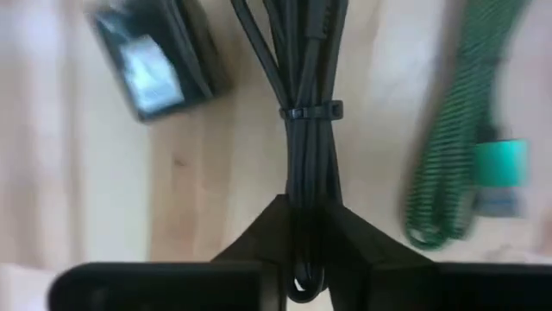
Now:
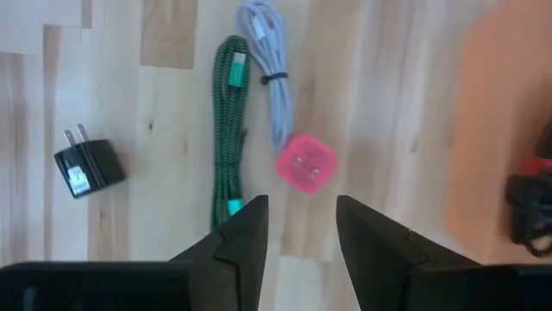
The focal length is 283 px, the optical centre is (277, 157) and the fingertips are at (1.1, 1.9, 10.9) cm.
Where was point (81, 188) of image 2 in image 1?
[157, 98]
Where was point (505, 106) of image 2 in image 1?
out of view
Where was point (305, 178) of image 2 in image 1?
out of view
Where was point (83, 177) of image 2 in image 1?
[165, 73]
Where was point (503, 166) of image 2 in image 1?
out of view
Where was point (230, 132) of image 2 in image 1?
out of view
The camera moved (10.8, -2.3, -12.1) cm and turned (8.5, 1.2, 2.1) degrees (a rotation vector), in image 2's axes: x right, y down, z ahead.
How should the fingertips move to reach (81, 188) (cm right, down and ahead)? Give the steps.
Same point in image 1: (157, 98)
Lens distortion: small
Without the rotation = (157, 98) rotated by (-8.5, -1.2, -2.1) degrees = (151, 145)
Disparity in x = 151 − 81 = 70 px
Pixels from centre = 151 − 277 = -126 px
Depth = (focal length × move right − pixels from centre × move ahead) / disparity = (283 × 10.8 − (-126) × (-12.1)) / 70 = (3056.4 − 1524.6) / 70 = 1531.8 / 70 = 21.9 cm
Right of the camera ≈ -15.4 cm
Down from the camera ≈ 2.4 cm
Offset = (right, down, depth) − fingertips = (-15.4, 2.4, 21.9) − (1.1, 1.9, 10.9) = (-16.5, 0.5, 11.0) cm
Between the fingers? no
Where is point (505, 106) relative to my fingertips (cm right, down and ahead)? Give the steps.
Same point in image 1: out of view, so can't triangulate
Estimated depth ≈ 20.8 cm
Right of the camera ≈ 17.0 cm
Down from the camera ≈ -3.8 cm
Offset = (right, down, depth) − fingertips = (17.0, -3.8, 20.8) − (1.1, 1.9, 10.9) = (15.9, -5.7, 9.9) cm
Between the fingers? no
